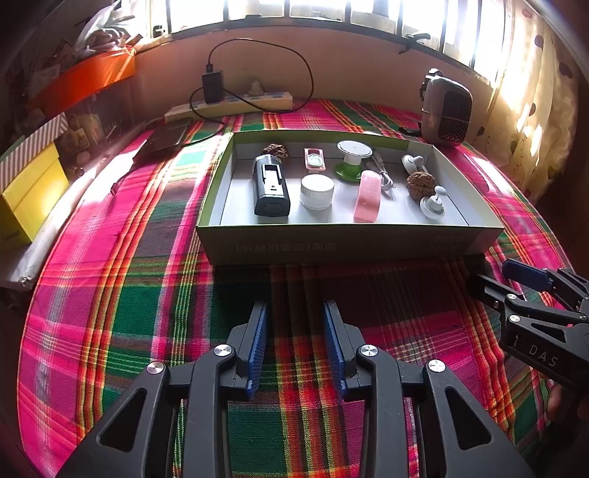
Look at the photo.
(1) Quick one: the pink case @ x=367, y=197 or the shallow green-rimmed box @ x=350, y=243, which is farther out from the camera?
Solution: pink case
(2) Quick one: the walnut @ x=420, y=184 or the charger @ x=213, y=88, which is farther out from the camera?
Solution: charger
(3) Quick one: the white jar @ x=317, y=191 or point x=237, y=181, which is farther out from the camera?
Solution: point x=237, y=181
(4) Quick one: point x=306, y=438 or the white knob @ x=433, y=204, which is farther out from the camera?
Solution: white knob @ x=433, y=204
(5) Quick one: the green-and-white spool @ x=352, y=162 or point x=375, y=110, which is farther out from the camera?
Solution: point x=375, y=110
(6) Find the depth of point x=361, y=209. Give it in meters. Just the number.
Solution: 0.163
